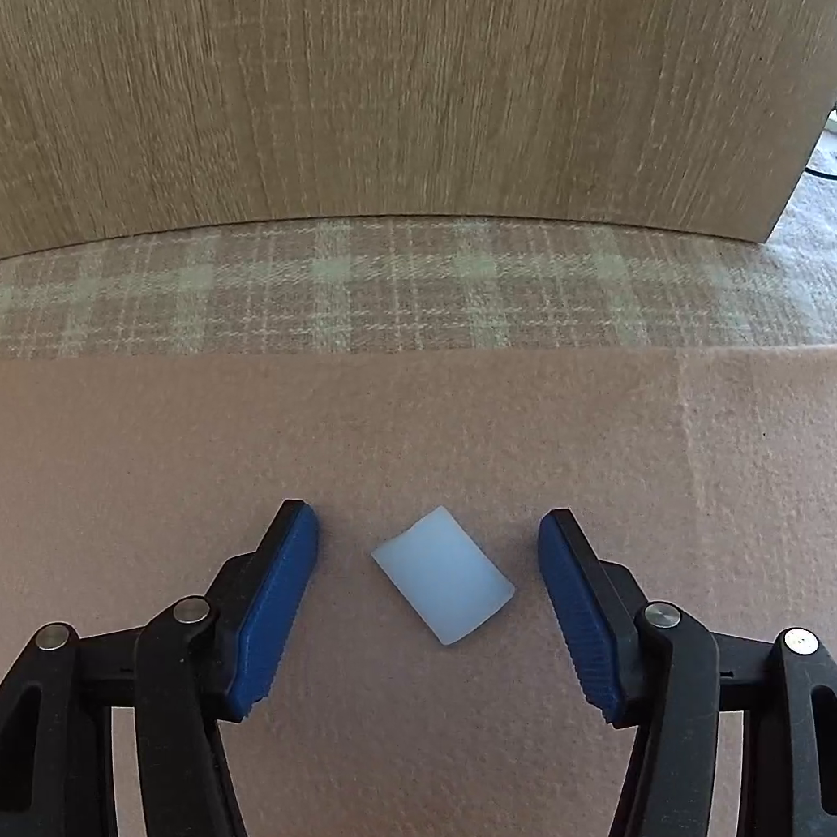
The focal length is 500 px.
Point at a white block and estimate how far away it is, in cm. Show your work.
Pixel: (444, 574)
Opposite edges: (408, 603), (479, 545)
Span in the image = √((479 − 408)² + (603 − 545)²) = 92 px
Physical span ≈ 2.1 cm
Distance from the camera = focal length × physical span ÷ span in the image = 500 × 2.1 ÷ 92 = 11.4 cm
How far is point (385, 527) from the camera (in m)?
0.122
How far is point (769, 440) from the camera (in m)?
0.136
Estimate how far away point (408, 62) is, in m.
0.113
